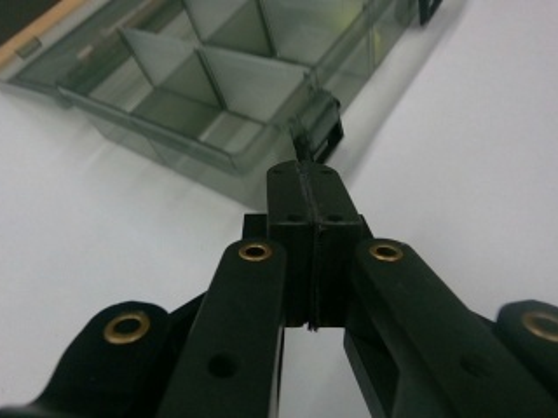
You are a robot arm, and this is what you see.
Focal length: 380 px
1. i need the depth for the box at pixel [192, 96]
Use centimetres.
18.9
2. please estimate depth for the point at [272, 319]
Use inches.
2.3
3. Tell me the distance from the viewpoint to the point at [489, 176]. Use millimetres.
153
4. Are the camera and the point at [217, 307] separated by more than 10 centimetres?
nope
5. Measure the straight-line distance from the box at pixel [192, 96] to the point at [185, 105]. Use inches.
0.2
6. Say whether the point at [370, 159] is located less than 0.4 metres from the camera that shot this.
yep
